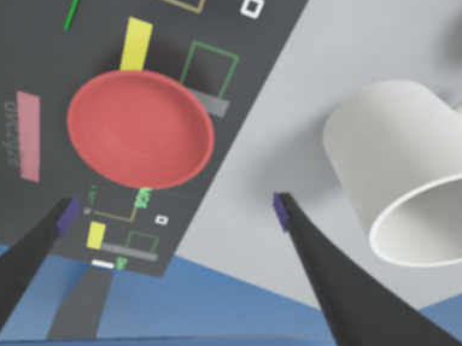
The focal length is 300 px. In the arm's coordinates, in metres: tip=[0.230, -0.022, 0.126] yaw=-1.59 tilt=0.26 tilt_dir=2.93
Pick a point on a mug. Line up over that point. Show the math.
Mug: pixel (413, 156)
Where the gripper would land: (188, 97)
Gap right in the image ~ 0.115 m
Gap up in the image ~ -0.007 m
Image right, in the arm's axes = (cos(yaw), sin(yaw)) = (cos(-1.59), sin(-1.59)) = (-0.019, -1.000)
Image up, in the arm's axes = (-sin(yaw), cos(yaw)) = (1.000, -0.019)
Move = gap right * image right + gap up * image up = 0.115 * (-0.019, -1.000) + (-0.007) * (1.000, -0.019) = (-0.009, -0.115) m
Goal = tip + move = (0.230, -0.022) + (-0.009, -0.115) = (0.221, -0.137) m
Distance to move = sqrt((-0.009)**2 + (-0.115)**2) = 0.115 m
Lined up already (within 0.02 m)? 0.115 >= 0.02, so no
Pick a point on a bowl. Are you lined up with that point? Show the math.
Bowl: pixel (140, 129)
Where the gripper would land: (188, 97)
Gap right in the image ~ -0.038 m
Gap up in the image ~ -0.036 m
Image right, in the arm's axes = (cos(yaw), sin(yaw)) = (cos(-1.59), sin(-1.59)) = (-0.019, -1.000)
Image up, in the arm's axes = (-sin(yaw), cos(yaw)) = (1.000, -0.019)
Move = gap right * image right + gap up * image up = -0.038 * (-0.019, -1.000) + (-0.036) * (1.000, -0.019) = (-0.035, 0.039) m
Goal = tip + move = (0.230, -0.022) + (-0.035, 0.039) = (0.195, 0.017) m
Distance to move = sqrt((-0.035)**2 + 0.039**2) = 0.052 m
Lined up (within 0.02 m)? 0.052 >= 0.02, so no
